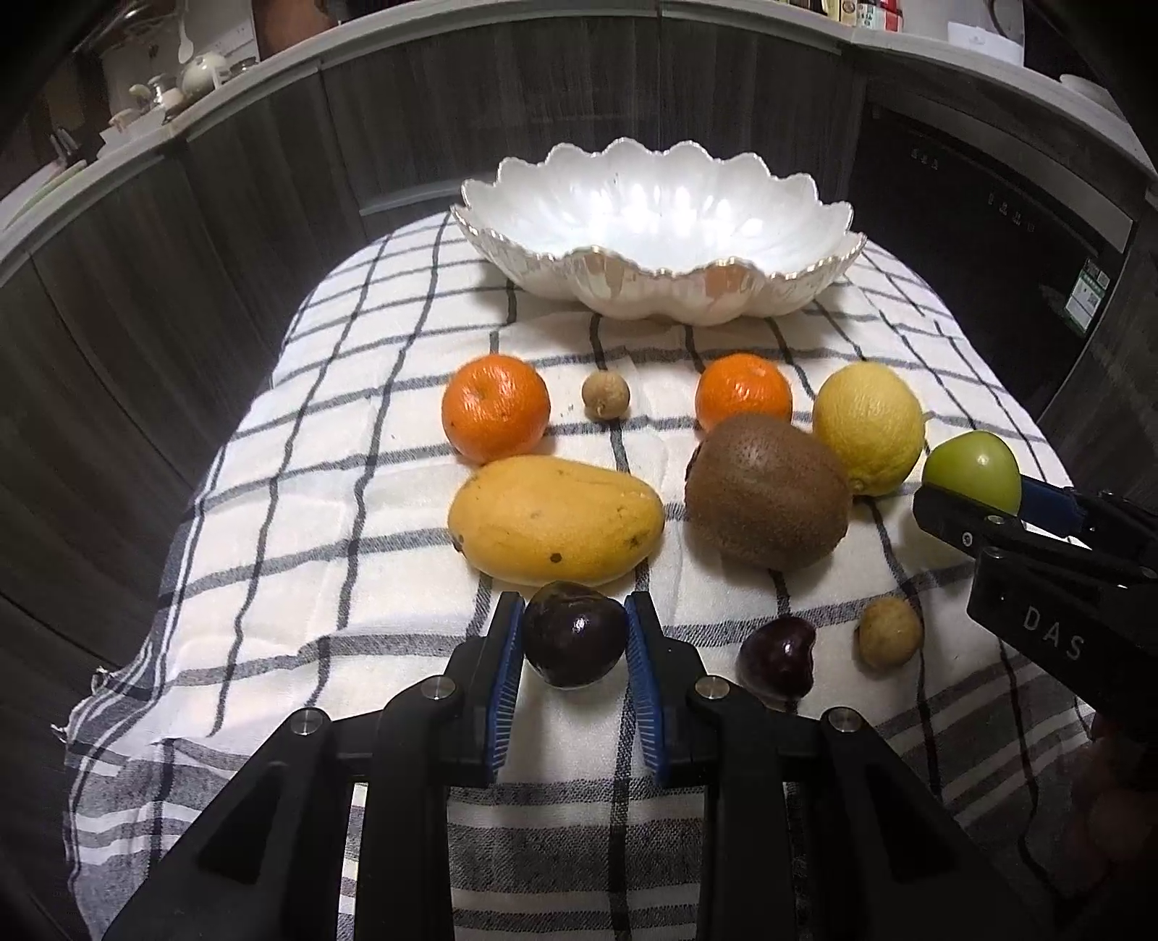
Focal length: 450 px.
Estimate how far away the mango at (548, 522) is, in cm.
15.4
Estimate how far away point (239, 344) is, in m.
0.808
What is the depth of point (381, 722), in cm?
6.3
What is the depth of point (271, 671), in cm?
14.1
